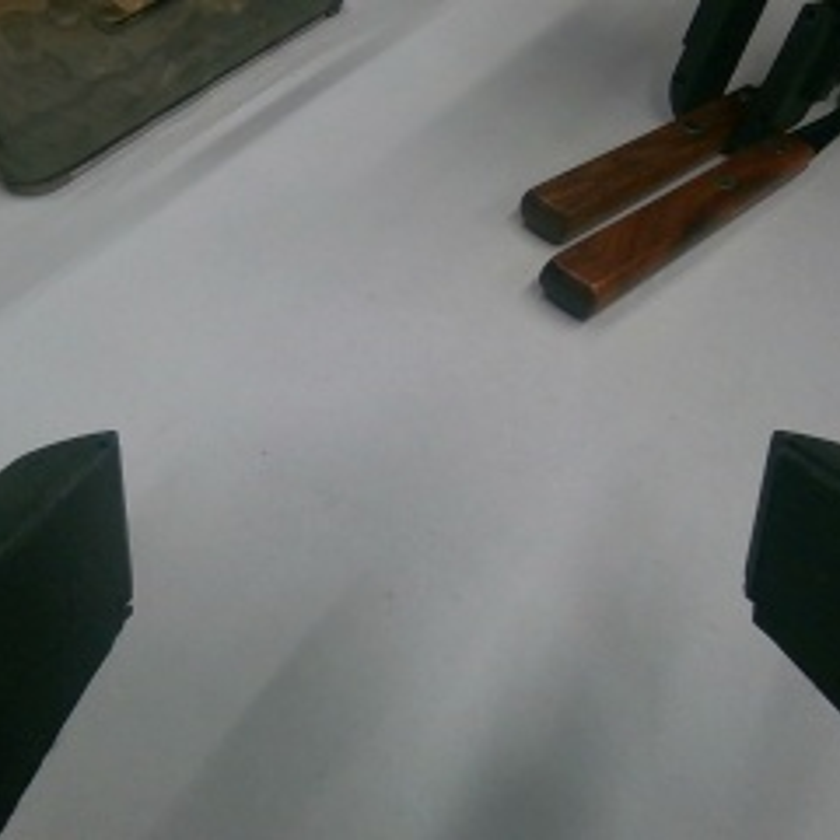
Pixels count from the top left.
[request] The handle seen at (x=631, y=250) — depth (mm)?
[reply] About 182 millimeters from the camera.
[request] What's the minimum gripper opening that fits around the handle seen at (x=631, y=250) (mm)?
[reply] 15 millimeters wide.
